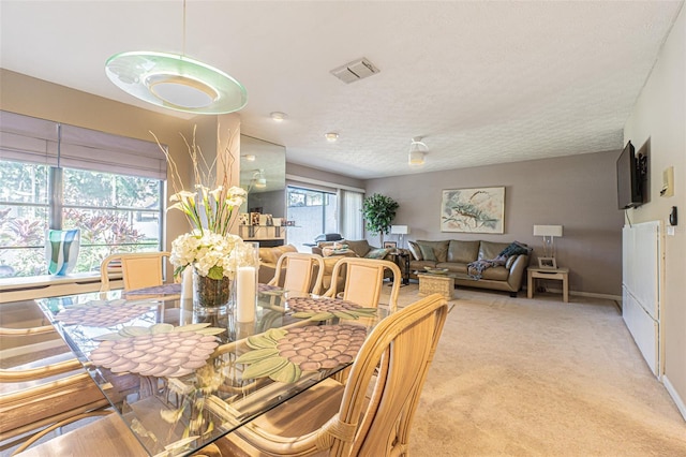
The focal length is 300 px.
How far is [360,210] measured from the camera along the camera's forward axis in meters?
8.00

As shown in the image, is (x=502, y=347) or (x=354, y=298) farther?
(x=502, y=347)

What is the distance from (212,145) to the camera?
11.6 ft

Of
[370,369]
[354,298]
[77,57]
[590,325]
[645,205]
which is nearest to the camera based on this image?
[370,369]

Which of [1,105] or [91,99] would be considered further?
[91,99]

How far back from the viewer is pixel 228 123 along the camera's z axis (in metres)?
3.59

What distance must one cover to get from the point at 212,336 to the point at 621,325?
14.9 ft

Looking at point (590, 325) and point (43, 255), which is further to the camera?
point (590, 325)

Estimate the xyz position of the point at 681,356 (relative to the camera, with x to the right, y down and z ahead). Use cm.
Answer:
(210, 79, 186)

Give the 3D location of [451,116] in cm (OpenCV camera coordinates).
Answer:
(129, -132, 354)

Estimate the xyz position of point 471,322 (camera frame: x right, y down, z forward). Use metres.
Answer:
(1.57, 1.15, 3.66)

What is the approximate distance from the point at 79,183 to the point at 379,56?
3.31m

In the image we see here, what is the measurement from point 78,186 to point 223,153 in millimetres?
1499

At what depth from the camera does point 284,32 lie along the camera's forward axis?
81.0 inches

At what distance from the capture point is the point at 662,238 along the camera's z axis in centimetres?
218

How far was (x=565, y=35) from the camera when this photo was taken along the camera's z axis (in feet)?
6.81

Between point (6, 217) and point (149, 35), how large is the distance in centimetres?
225

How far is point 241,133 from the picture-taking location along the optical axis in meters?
4.19

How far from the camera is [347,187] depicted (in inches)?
298

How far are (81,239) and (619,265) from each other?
7.64 meters

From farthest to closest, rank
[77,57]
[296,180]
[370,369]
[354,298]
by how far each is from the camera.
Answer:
1. [296,180]
2. [77,57]
3. [354,298]
4. [370,369]

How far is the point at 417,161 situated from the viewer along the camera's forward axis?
434cm

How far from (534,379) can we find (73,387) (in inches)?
109
